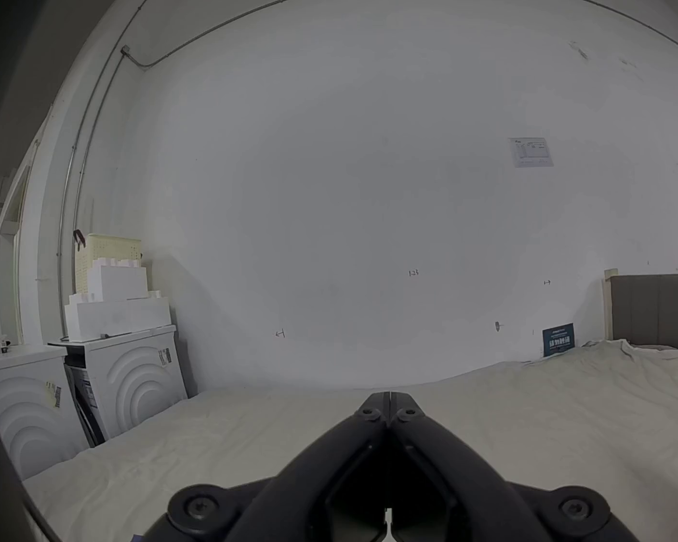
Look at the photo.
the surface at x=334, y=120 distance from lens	1239 millimeters
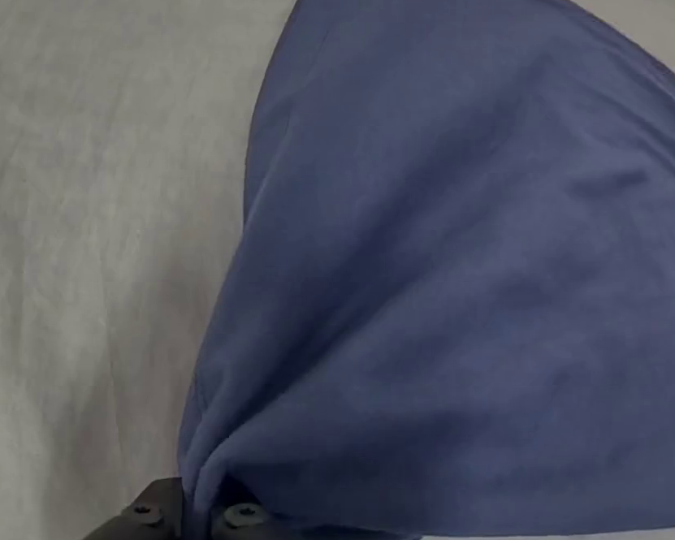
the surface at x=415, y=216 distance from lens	176 millimeters
